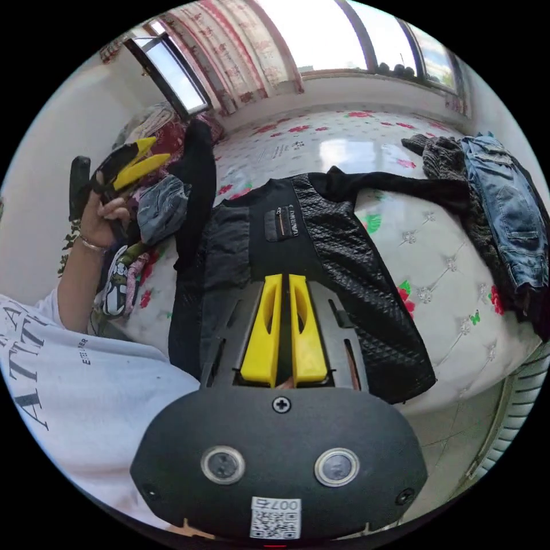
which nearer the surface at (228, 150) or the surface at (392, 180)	the surface at (392, 180)
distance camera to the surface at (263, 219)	440 mm
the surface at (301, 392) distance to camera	48 mm
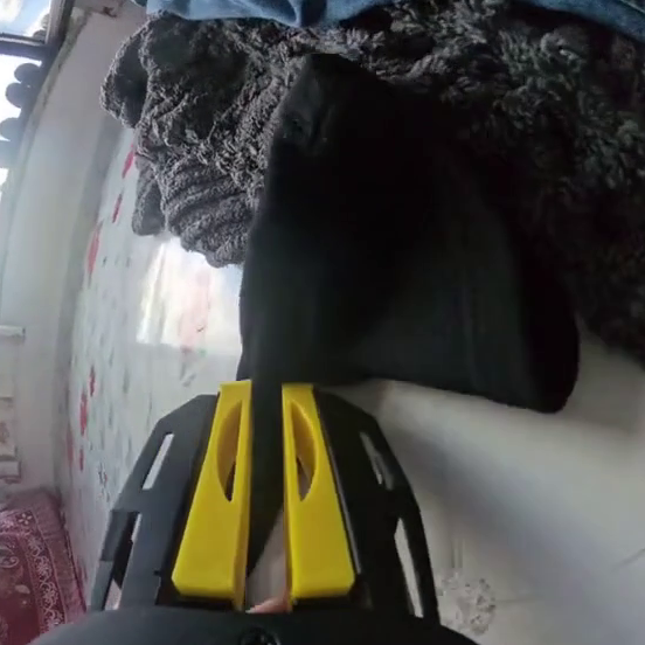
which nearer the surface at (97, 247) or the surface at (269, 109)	the surface at (269, 109)
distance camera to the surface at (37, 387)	1111 mm
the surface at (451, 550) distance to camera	119 mm
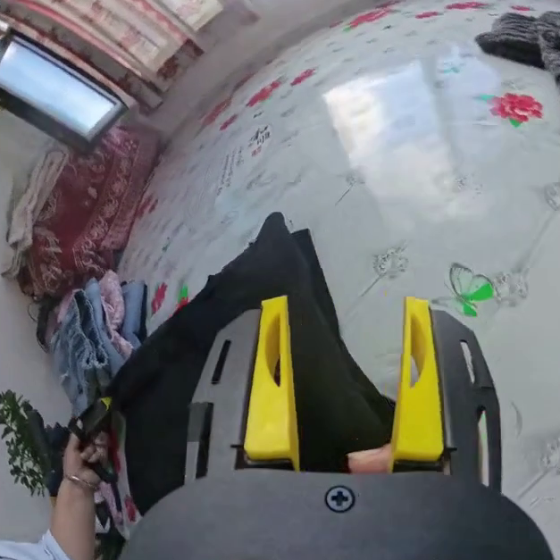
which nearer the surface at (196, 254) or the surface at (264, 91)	the surface at (196, 254)
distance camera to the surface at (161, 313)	555 mm
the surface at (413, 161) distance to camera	265 mm
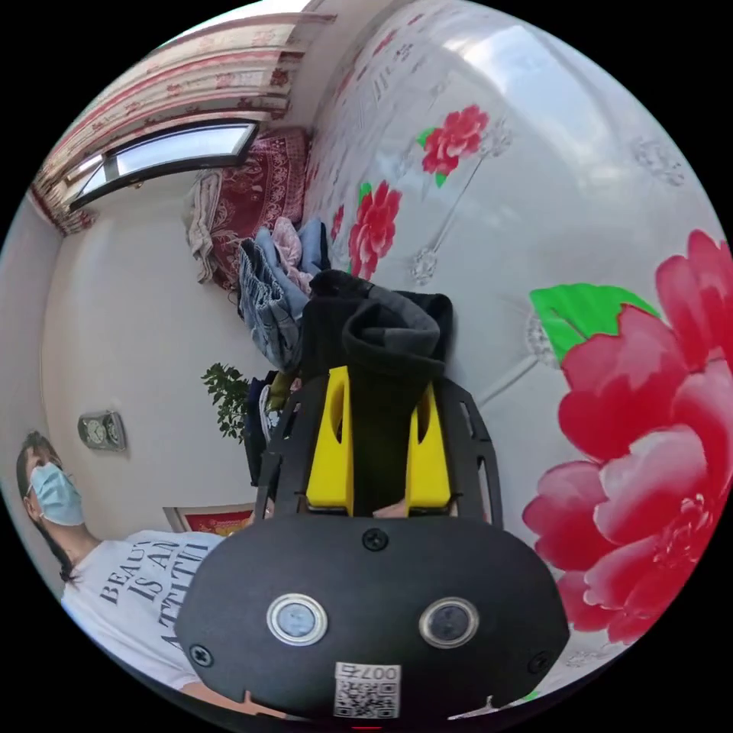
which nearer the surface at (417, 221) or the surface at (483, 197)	the surface at (483, 197)
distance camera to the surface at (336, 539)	44 mm
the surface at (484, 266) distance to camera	108 mm
